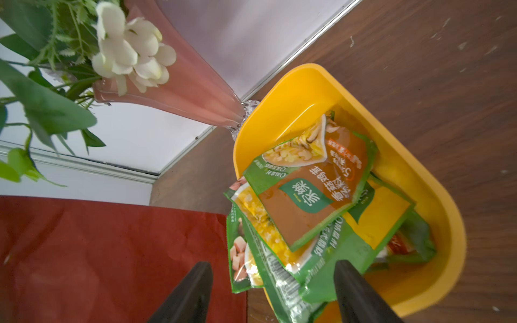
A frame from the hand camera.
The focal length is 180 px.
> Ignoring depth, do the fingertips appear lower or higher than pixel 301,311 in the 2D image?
Higher.
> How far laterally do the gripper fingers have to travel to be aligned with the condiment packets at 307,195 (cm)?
3.7cm to the right.
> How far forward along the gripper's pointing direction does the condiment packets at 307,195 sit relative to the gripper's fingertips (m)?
0.072m.
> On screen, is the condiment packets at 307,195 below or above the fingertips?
Above.
